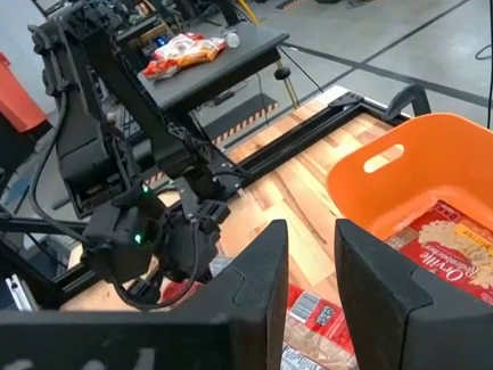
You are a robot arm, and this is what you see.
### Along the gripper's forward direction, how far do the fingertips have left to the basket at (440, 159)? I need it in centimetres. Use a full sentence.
Counting only the direction the gripper points, the basket at (440, 159) is ahead of the jaw tips by 37.4 cm.

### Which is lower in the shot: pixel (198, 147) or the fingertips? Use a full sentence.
In the shot, the fingertips appear lower than pixel (198, 147).

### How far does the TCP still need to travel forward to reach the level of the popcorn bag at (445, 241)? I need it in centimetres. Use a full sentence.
Depth-wise, along the approach, the popcorn bag at (445, 241) lies in front of the fingers by 28.7 cm.

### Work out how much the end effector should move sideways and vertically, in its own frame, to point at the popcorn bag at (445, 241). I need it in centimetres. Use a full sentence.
Aligning the claw with the popcorn bag at (445, 241) in the end effector's frame takes 18.8 cm to the right and 18.0 cm down.

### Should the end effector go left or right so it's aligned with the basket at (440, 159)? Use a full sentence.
Measured against the claw, the basket at (440, 159) lies right.

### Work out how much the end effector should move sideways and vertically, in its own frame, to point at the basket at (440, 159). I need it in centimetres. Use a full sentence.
The alignment correction needed for the basket at (440, 159) in the end effector's frame is 20.4 cm to the right and 10.5 cm down.

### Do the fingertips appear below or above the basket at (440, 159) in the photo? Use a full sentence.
The fingertips appear below the basket at (440, 159) in the photo.

